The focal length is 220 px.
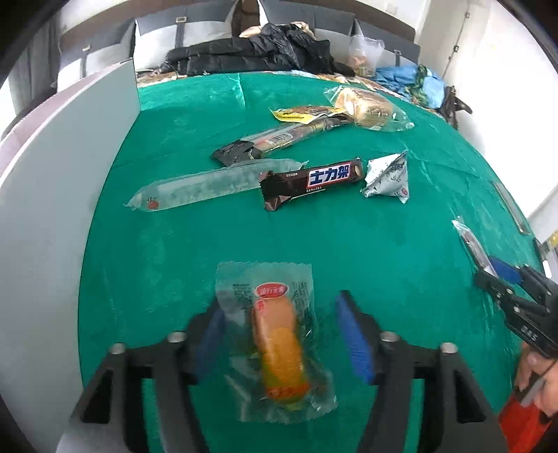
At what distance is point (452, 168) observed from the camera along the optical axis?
28.7cm

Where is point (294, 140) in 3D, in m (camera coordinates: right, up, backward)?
(0.015, 0.108, -0.218)

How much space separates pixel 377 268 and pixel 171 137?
10.20 inches

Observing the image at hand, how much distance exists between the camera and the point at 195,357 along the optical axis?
0.213 feet

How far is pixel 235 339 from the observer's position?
113 millimetres

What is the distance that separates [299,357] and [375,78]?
1.404 meters

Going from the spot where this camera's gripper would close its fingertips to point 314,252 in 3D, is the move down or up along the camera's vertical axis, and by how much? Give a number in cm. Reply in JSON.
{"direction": "up", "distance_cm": 2.6}

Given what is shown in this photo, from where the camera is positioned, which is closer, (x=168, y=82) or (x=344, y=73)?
(x=168, y=82)

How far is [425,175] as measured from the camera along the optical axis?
244mm

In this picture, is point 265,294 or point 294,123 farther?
point 294,123

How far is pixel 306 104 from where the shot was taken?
30.6cm

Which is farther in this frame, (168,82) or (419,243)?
(168,82)

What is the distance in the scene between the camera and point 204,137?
0.712 ft

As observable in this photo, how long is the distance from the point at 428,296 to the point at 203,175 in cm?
20.9

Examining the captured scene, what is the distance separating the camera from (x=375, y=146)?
0.258m

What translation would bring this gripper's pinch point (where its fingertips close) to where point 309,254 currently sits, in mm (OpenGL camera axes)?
(20, 24, -20)

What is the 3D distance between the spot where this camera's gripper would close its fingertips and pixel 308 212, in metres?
0.074

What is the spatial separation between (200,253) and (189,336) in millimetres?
75

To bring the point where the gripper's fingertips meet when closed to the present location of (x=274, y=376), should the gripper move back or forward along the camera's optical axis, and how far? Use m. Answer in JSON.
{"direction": "back", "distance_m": 0.040}

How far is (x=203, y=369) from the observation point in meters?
0.067

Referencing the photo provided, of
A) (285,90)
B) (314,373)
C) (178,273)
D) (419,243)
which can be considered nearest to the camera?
(314,373)

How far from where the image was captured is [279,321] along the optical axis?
107 millimetres

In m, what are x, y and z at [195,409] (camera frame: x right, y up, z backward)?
(-0.048, -0.096, -0.087)

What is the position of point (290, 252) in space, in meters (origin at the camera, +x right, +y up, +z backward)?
(0.006, -0.009, -0.150)

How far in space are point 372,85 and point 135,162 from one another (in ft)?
3.666

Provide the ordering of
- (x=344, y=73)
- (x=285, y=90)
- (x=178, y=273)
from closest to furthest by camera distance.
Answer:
(x=178, y=273) → (x=285, y=90) → (x=344, y=73)

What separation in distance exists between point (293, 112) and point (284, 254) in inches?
8.32
